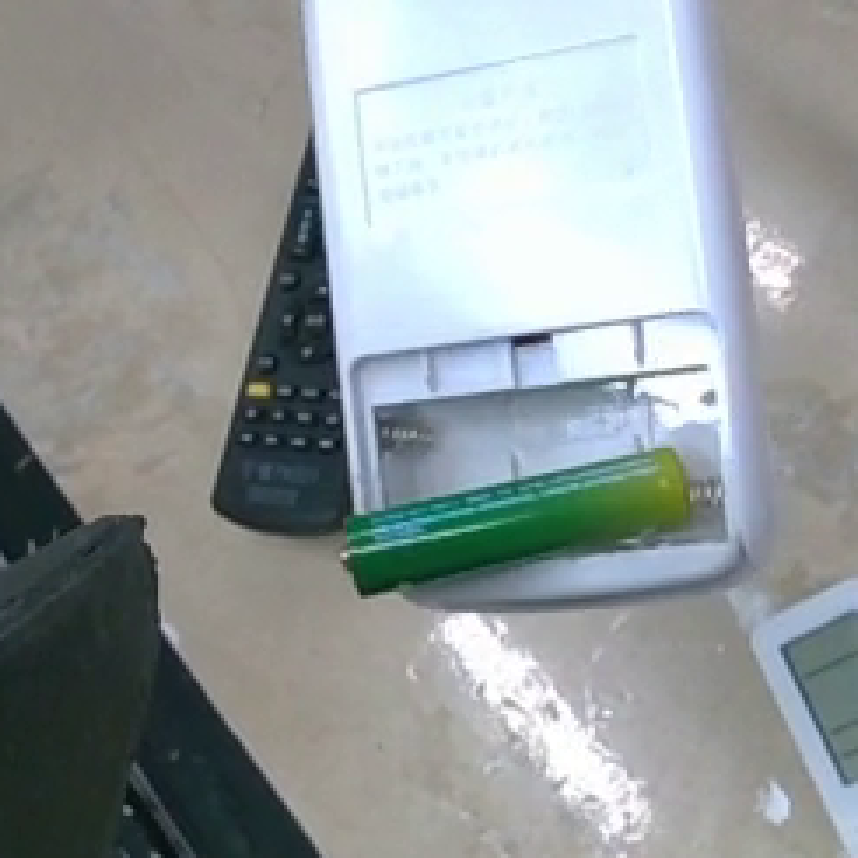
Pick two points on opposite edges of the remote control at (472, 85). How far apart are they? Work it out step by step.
True span ≈ 5.2 cm
Endpoints: (312, 101), (709, 62)
Span in the image = √((709 − 312)² + (101 − 62)²) = 399 px
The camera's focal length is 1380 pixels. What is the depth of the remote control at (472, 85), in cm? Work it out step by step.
Distance from the camera = focal length × true span / span in the image = 1380 × 5.2 / 399 = 18.0 cm
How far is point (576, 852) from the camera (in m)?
0.368
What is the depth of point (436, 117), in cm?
17.3
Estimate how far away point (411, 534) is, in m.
0.170
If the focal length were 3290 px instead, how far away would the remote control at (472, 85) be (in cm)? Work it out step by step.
Distance from the camera = focal length × true span / span in the image = 3290 × 5.2 / 399 = 42.9 cm
